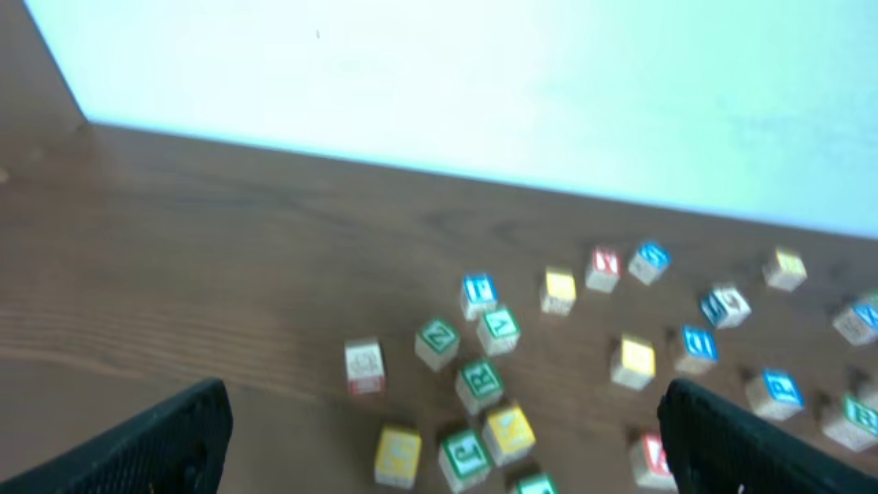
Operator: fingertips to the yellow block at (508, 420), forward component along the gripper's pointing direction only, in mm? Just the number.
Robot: 193
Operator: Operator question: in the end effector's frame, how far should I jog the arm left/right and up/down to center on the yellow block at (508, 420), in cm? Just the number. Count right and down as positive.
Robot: +5, +21
